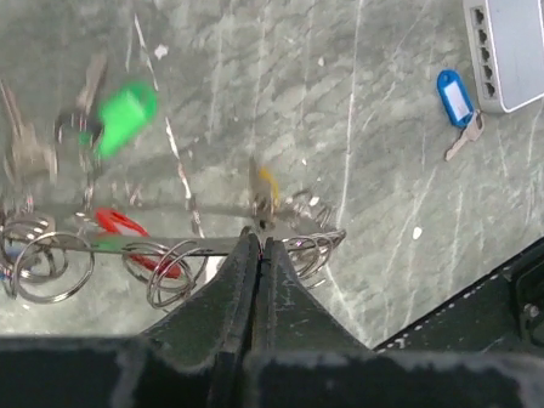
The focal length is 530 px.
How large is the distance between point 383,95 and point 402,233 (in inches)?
4.34

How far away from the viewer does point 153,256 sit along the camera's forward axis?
0.309 metres

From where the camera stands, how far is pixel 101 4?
0.909ft

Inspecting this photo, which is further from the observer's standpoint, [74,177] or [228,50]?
[228,50]

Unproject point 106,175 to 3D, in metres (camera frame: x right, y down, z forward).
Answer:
(-0.091, -0.016, 0.292)

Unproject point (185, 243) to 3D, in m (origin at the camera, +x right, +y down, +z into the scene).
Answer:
(-0.052, 0.024, 0.319)

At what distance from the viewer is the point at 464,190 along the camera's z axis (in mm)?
443

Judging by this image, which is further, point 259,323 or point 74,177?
point 74,177

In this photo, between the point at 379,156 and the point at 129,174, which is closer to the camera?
the point at 129,174

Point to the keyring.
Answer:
[175,244]

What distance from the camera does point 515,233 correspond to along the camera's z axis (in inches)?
19.24

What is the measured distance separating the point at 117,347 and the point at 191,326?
5.0 centimetres

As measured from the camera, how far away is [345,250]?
1.266 ft

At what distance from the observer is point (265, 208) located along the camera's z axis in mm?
346

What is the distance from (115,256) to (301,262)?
5.03 inches

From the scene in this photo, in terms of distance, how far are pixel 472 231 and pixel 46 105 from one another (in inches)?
13.95

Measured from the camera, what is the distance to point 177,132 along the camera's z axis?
309mm

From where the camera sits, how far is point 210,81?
314 millimetres
